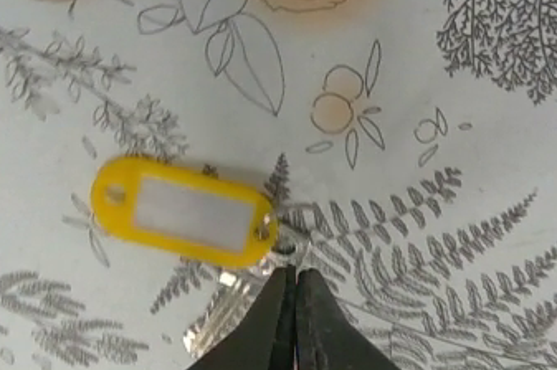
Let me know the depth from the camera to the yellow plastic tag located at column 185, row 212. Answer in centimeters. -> 16.8 cm
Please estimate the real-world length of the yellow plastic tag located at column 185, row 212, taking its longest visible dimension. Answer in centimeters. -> 4.9 cm
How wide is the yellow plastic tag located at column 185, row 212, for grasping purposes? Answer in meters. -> 0.024 m
